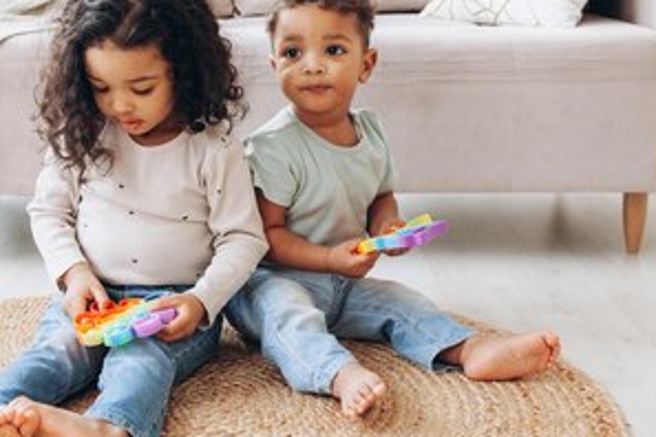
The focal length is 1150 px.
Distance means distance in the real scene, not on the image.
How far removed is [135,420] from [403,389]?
36cm

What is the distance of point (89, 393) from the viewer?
4.48 feet

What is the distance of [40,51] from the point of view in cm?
189

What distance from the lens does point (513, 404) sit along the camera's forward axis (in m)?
1.37

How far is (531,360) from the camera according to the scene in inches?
56.0

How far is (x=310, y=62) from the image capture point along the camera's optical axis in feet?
5.11

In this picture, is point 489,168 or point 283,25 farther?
point 489,168

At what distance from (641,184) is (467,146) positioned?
12.0 inches

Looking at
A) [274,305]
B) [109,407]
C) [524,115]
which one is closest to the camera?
[109,407]

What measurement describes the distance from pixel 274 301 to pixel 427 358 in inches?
8.0

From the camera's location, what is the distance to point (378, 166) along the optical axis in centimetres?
164

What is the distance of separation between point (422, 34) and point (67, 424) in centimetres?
106

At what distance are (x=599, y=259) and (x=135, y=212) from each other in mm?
919

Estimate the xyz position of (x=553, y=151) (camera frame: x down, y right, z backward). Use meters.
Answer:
(-0.11, 0.38, -1.98)

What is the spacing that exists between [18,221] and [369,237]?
90cm

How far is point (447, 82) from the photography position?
6.38ft

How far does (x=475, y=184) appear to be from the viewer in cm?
199

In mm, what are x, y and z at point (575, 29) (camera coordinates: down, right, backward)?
(-324, 421, -2016)

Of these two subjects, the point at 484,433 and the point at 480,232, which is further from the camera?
the point at 480,232

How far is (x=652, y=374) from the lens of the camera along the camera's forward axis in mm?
1501

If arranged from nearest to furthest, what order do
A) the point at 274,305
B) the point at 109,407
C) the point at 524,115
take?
the point at 109,407, the point at 274,305, the point at 524,115

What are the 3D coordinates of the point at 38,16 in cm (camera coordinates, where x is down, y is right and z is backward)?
(-40, -57, -222)
